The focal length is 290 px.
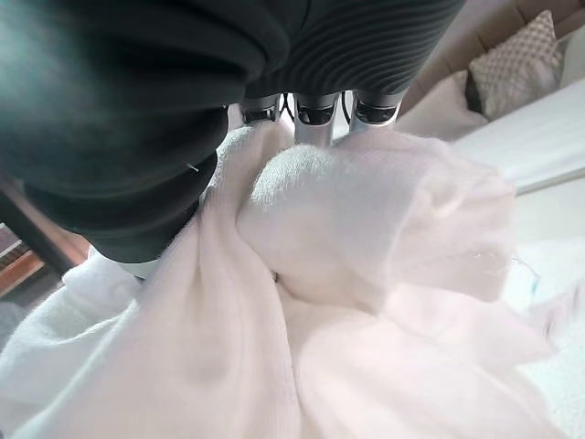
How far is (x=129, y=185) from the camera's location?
0.069 metres

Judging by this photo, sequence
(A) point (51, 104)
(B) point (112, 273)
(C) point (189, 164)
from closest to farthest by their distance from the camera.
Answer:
1. (A) point (51, 104)
2. (C) point (189, 164)
3. (B) point (112, 273)

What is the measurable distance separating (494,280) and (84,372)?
0.443 ft

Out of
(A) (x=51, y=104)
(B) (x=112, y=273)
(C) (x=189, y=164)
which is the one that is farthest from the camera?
(B) (x=112, y=273)

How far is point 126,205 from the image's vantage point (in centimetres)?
7.6

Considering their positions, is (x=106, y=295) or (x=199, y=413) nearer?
(x=199, y=413)

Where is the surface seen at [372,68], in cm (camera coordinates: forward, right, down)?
(6.9, 2.2, -4.0)

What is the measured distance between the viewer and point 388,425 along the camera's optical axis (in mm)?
106

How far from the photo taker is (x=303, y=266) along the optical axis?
0.084 m

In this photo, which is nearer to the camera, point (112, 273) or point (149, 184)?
point (149, 184)

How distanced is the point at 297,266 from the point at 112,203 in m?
0.052

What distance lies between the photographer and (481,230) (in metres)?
0.101

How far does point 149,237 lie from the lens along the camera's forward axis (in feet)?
0.283

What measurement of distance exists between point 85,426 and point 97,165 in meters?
0.069

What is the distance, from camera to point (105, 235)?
0.080m

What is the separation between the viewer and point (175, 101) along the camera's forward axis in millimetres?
63

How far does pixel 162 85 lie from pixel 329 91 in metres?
0.043

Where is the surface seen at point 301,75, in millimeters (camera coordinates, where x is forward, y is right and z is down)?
(73, 5, -40)

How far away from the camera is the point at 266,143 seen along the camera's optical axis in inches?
3.72

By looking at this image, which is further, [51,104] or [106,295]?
[106,295]

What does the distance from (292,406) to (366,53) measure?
9.4 centimetres

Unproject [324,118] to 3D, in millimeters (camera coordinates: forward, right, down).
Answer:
(92, 14, -37)
